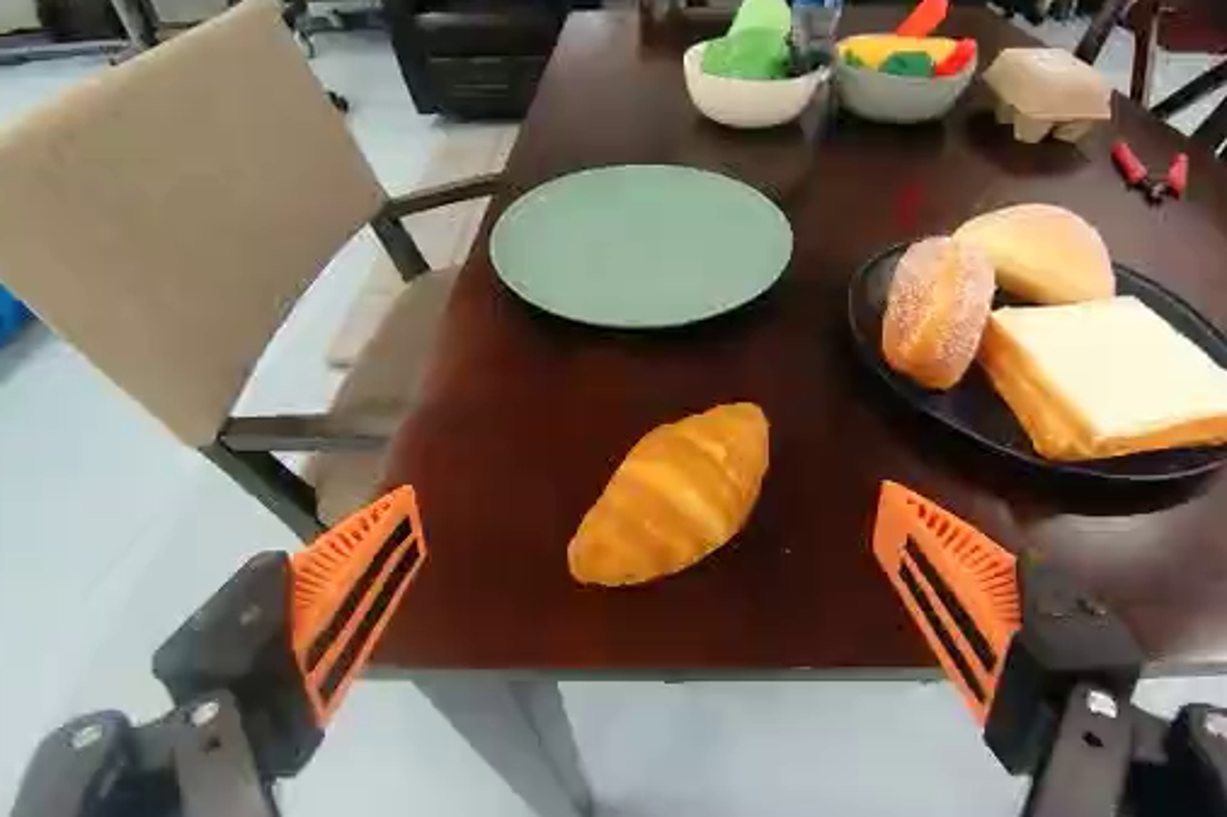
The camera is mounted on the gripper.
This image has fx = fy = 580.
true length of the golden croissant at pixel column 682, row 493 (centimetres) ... 12.0
